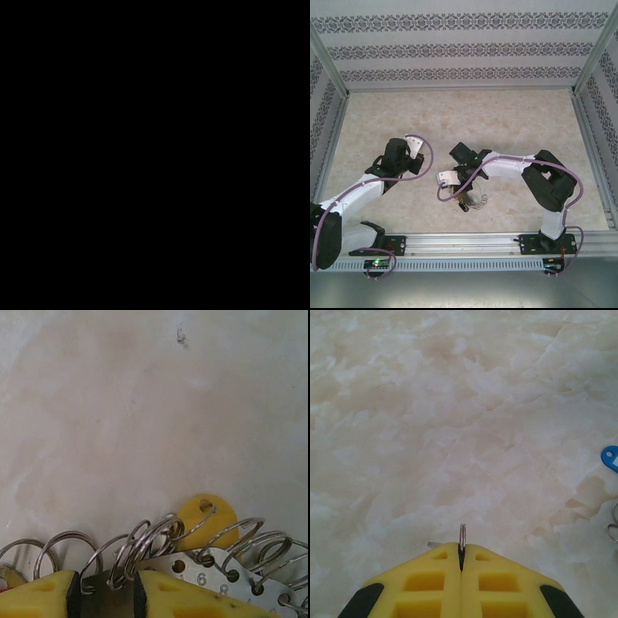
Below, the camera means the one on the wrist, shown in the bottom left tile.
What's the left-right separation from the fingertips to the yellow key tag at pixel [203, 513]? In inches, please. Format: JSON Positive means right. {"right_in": 1.2}
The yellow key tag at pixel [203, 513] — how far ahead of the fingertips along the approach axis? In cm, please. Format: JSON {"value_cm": 2.1}
